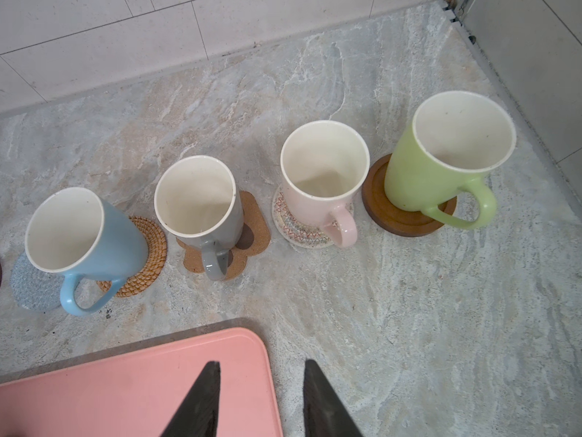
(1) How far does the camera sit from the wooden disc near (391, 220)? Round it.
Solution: 13 in
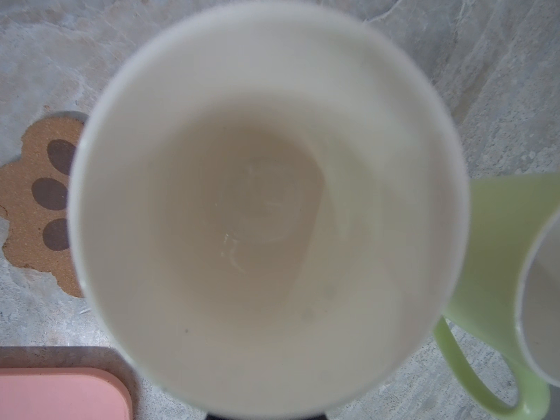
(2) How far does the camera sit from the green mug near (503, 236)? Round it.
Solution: 4 in
